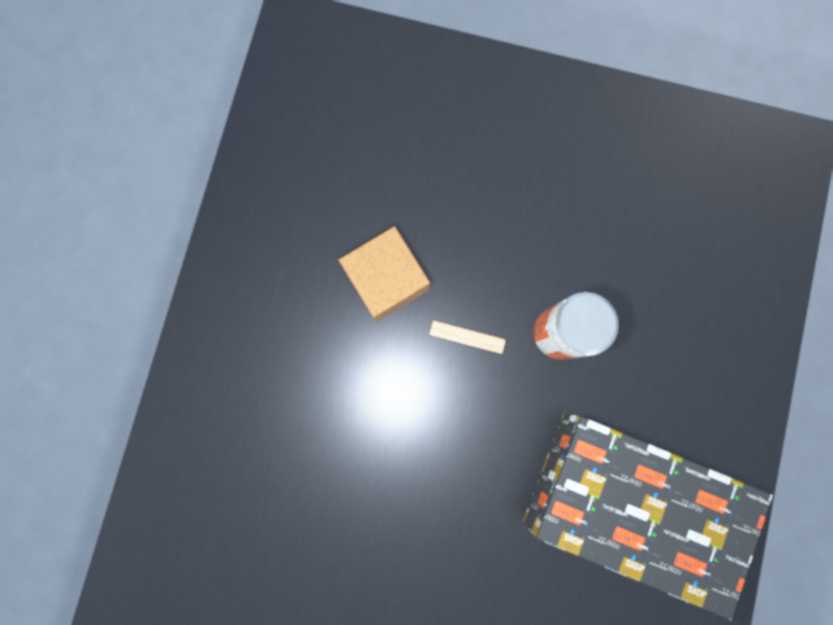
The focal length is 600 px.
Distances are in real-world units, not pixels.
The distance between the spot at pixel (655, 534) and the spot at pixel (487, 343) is 27.8 cm.
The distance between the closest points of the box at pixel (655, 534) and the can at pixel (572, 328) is 6.5 cm.
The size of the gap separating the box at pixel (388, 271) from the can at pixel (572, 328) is 13.8 cm.
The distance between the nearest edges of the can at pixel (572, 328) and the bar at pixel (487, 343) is 3.6 cm.
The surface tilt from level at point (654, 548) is 0 degrees.
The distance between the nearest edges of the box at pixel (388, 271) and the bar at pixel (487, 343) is 3.6 cm.
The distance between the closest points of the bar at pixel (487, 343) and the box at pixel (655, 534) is 10.4 cm.
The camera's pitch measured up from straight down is 7 degrees.
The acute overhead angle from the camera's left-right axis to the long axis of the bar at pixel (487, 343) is 15 degrees.
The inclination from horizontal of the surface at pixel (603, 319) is 0 degrees.
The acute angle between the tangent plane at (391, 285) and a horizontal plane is 0 degrees.
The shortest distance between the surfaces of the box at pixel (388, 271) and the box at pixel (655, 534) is 22.4 cm.
